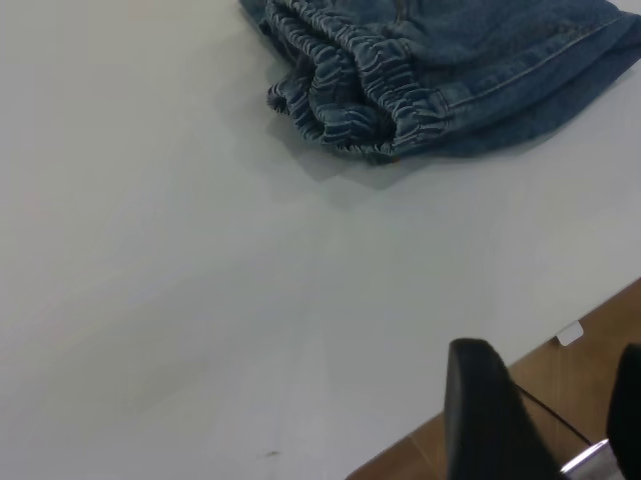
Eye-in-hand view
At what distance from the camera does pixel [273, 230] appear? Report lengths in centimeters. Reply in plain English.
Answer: It's roughly 44.4 centimetres from the lens.
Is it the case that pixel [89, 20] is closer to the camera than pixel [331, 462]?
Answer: no
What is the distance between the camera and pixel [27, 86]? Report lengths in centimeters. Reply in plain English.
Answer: Depth: 47.9 centimetres.
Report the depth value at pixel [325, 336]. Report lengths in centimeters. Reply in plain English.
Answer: Its depth is about 41.6 centimetres.
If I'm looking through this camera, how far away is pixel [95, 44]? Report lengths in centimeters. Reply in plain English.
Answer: Pixel [95, 44] sits about 49.9 centimetres away.
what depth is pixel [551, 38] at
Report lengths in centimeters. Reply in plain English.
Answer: Roughly 47.1 centimetres.
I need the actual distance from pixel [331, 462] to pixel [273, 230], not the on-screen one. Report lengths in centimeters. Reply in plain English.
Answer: Just about 16.4 centimetres.
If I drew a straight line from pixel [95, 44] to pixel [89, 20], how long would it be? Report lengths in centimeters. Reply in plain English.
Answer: Just about 2.6 centimetres.
